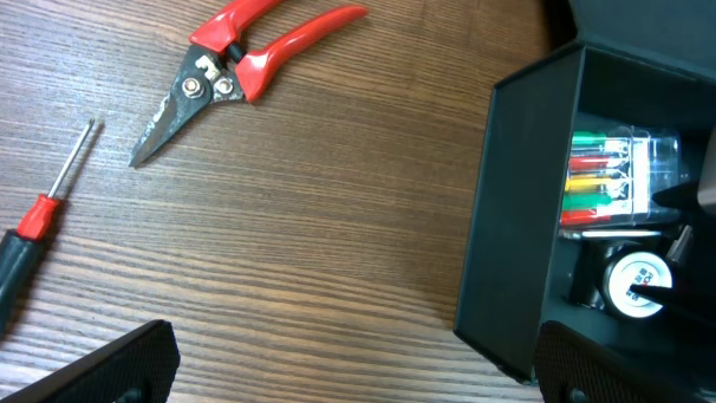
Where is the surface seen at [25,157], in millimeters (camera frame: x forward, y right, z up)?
(217, -189, 25)

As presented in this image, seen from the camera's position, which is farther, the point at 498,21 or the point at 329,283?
the point at 498,21

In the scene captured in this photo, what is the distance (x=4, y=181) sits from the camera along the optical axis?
0.704 ft

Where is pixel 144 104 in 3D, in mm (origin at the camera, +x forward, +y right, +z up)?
(229, -128, 58)

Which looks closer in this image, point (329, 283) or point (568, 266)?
point (329, 283)

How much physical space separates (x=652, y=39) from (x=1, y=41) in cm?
36.4

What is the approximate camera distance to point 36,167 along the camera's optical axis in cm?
21.8

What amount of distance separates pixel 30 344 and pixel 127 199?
98 millimetres

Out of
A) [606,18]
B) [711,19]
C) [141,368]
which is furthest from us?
[711,19]

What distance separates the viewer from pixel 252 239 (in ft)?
0.795

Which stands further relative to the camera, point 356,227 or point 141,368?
point 356,227

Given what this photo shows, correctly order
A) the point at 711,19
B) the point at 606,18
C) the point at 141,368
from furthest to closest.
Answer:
the point at 711,19 → the point at 606,18 → the point at 141,368

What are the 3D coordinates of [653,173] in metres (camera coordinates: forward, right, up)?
(0.290, 0.227, 0.022)

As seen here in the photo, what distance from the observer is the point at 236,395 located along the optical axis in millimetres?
241

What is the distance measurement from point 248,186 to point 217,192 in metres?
0.019

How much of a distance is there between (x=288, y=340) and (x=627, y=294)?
22.6 cm

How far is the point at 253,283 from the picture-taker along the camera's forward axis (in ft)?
0.796

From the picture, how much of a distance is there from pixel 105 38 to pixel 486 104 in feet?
0.811

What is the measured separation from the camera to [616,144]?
0.934ft

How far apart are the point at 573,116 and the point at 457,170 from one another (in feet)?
0.285

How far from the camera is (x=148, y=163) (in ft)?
0.754

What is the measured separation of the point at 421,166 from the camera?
26.5 cm

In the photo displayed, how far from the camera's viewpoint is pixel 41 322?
0.219 meters
